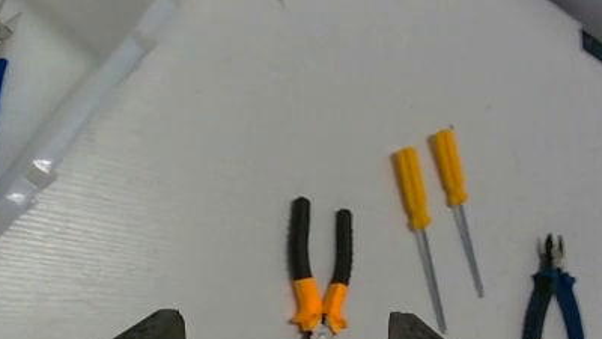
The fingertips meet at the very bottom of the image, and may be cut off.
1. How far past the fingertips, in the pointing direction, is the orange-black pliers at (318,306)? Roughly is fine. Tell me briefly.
0.16 m ahead.
